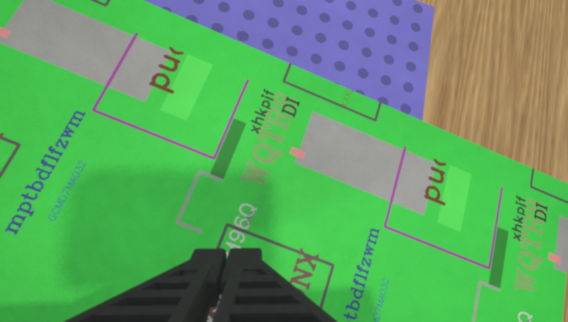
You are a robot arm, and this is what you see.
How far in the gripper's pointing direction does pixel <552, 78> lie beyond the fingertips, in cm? about 11.3 centimetres
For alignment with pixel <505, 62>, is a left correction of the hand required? nope
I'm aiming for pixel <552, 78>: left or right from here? right
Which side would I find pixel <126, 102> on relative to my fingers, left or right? left
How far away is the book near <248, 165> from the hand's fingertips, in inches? about 1.4 inches
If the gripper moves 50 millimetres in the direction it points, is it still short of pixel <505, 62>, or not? yep
